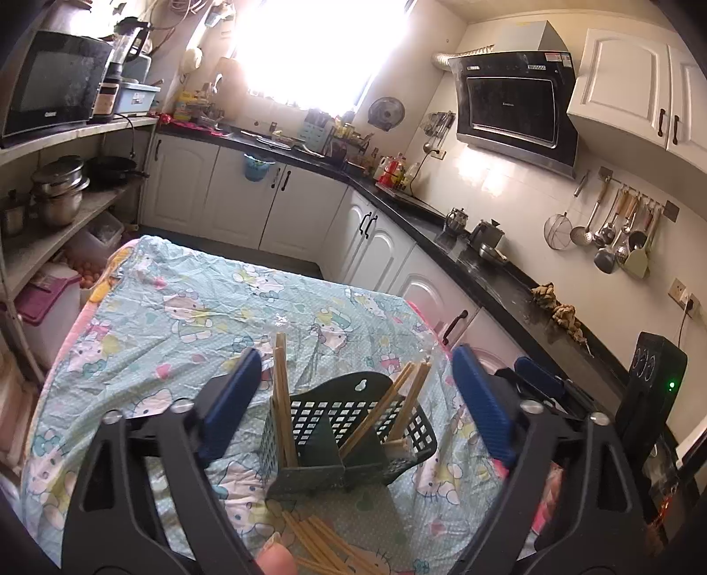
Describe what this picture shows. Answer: Two black gripper arms with blue pads reach over a table with a cartoon-print cloth, where a basket holds wooden chopsticks and more lie loose, in a kitchen with white cabinets and dark counters.
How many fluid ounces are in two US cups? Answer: Two US cups are 16 US fluid ounces.
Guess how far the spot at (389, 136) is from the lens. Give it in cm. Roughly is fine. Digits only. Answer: 200
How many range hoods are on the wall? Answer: There is one range hood on the wall.
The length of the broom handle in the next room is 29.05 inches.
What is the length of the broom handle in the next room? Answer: 29.05 inches
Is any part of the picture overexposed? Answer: Yes, the window at the back is so bright that it is washed out to white.
